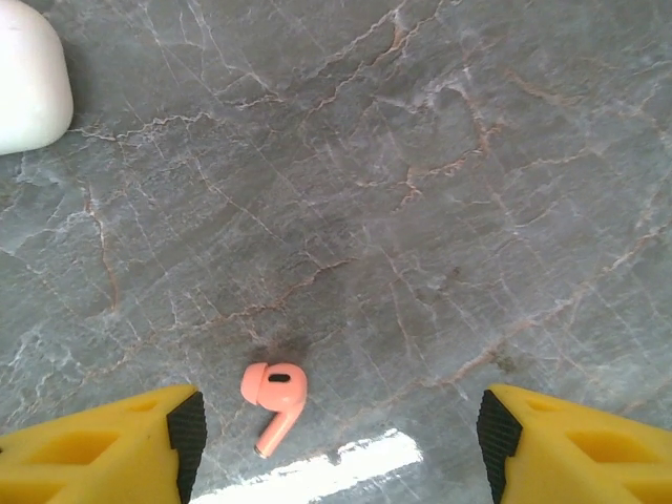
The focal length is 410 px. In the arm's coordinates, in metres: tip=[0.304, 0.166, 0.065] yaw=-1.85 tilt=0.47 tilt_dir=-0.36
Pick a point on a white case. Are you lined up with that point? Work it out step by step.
White case: pixel (26, 79)
Spot straight below the gripper: (335, 352)
Offset right in the picture ≈ -0.090 m
Offset up in the picture ≈ 0.085 m
Picture right, in the arm's axes = (cos(yaw), sin(yaw)) = (cos(-1.85), sin(-1.85)) = (-0.276, -0.961)
Picture up, in the arm's axes = (-sin(yaw), cos(yaw)) = (0.961, -0.276)
Move = offset right × picture right + offset up × picture up = -0.090 × (-0.276, -0.961) + 0.085 × (0.961, -0.276) = (0.107, 0.063) m
Goal = tip + move = (0.304, 0.166) + (0.107, 0.063) = (0.411, 0.229) m
Distance to move = √(0.107² + 0.063²) = 0.124 m
Lined up (within 0.02 m)? 0.124 ≥ 0.02, so no
